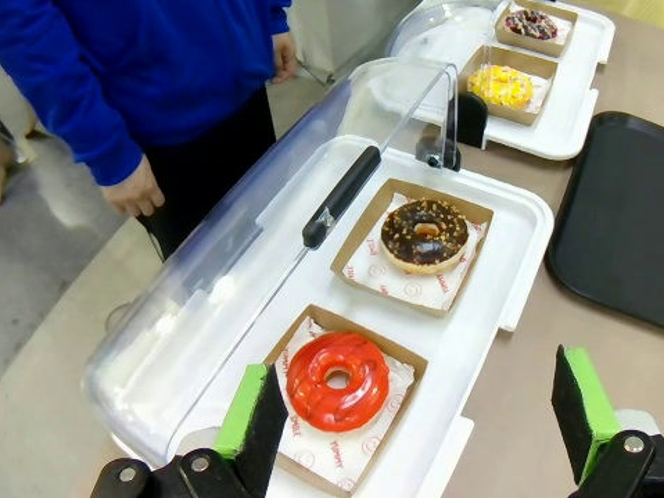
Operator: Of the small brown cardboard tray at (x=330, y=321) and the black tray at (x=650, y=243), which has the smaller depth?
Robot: small brown cardboard tray
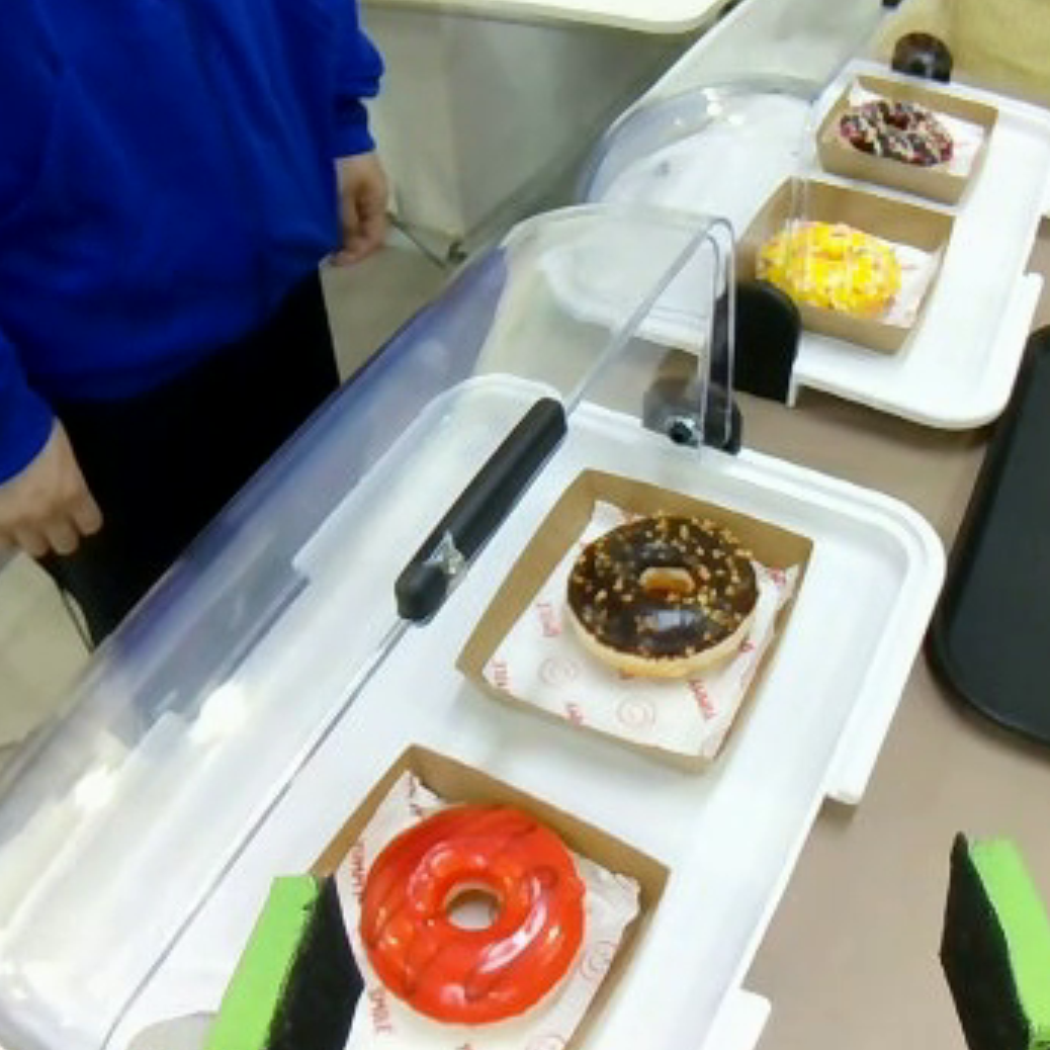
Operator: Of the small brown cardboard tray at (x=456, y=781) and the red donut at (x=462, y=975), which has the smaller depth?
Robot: red donut
